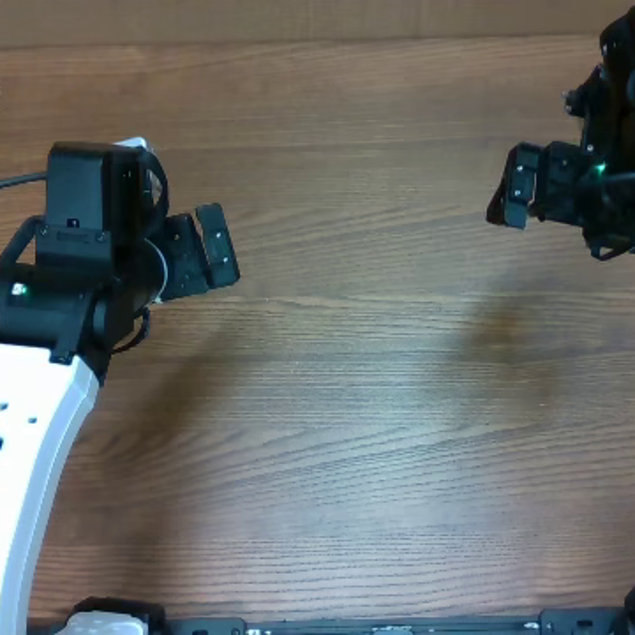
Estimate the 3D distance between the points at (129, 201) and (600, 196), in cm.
34.5
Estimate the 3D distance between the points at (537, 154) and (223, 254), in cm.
27.0
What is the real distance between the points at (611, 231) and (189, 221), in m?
0.335
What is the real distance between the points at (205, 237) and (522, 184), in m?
0.261
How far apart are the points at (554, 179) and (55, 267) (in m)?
0.379
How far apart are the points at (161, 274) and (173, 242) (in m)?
0.037
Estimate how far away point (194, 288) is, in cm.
64.9
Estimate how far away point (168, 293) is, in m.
0.652
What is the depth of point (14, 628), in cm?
42.0
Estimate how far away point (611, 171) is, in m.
0.597
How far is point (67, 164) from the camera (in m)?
0.510
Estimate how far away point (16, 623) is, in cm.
42.4
